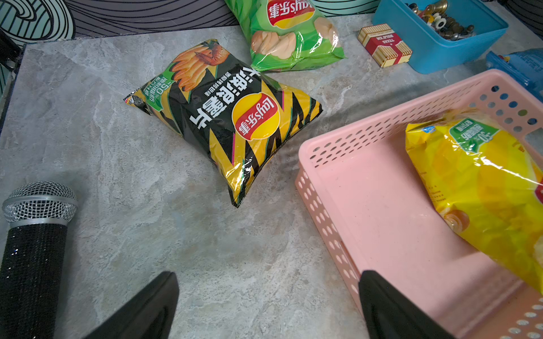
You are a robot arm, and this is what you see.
Query: Laying a cloth over one half of the frame, left or right, which half leaves the part of the shallow pink perforated plastic basket seen at (383, 231) uncovered?
Result: left
Query: Suppose the shallow pink perforated plastic basket seen at (383, 231) gets nudged to the left in the picture; would it end up more centred?
Result: yes
